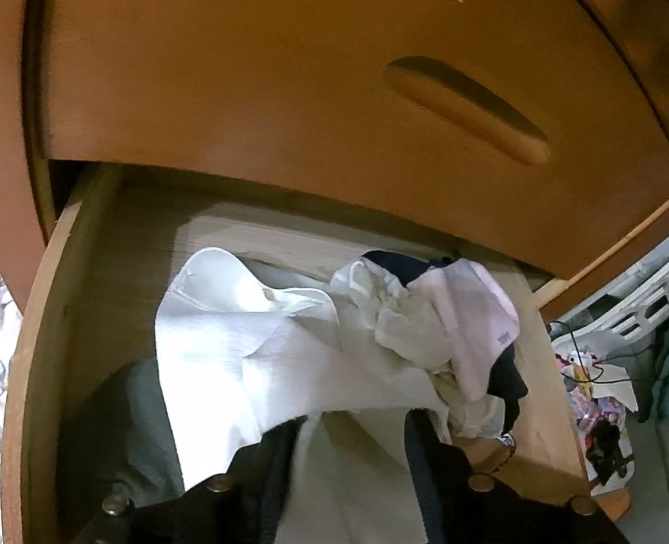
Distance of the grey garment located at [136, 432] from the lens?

Approx. 138 mm.

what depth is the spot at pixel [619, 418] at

Approx. 634 mm.

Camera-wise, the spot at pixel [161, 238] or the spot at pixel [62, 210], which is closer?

The spot at pixel [62, 210].

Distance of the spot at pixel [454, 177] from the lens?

Approx. 168 mm.

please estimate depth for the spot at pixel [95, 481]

Approx. 115 mm.

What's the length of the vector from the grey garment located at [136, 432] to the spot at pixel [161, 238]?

Approx. 141 mm.

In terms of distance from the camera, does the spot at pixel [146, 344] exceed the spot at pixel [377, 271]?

No.

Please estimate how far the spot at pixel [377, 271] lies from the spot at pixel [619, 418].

Approx. 899 mm.

